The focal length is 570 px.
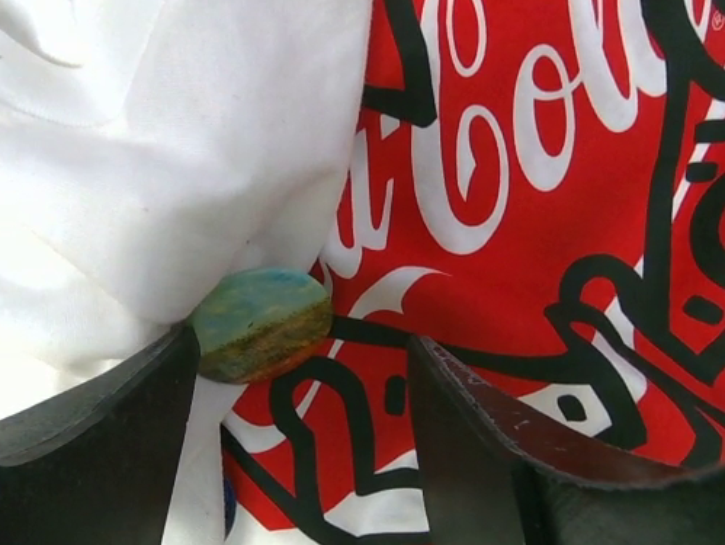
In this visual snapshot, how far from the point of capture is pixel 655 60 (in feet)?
0.541

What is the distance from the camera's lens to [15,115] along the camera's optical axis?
12.8 cm

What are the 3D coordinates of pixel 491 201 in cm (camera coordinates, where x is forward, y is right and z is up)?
(17.0, 3.8, 2.1)

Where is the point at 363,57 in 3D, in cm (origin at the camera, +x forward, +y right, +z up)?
(14.4, 0.0, 5.4)

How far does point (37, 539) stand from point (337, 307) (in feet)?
0.356

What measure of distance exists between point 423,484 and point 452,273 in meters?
0.063

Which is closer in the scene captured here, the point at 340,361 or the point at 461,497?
the point at 461,497

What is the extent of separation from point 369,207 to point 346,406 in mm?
60

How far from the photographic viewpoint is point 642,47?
0.539 ft

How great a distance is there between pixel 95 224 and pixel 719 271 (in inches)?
6.58

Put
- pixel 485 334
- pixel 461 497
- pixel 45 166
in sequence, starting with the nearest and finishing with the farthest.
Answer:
pixel 461 497 < pixel 45 166 < pixel 485 334

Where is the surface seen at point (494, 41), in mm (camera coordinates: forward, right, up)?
(166, 38, 66)

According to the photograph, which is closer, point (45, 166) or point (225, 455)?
point (45, 166)

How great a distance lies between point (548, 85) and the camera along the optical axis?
16.6cm

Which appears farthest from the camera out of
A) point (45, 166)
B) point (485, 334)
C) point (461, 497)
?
point (485, 334)

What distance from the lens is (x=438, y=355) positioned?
12.6 cm

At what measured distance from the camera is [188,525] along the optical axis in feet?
0.525

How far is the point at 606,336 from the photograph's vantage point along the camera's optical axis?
16.7 cm

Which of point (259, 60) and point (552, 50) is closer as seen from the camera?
point (259, 60)

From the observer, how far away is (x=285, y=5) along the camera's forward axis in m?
0.128

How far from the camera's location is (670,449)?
0.487ft

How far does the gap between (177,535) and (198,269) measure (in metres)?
0.081

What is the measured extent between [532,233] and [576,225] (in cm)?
1.3
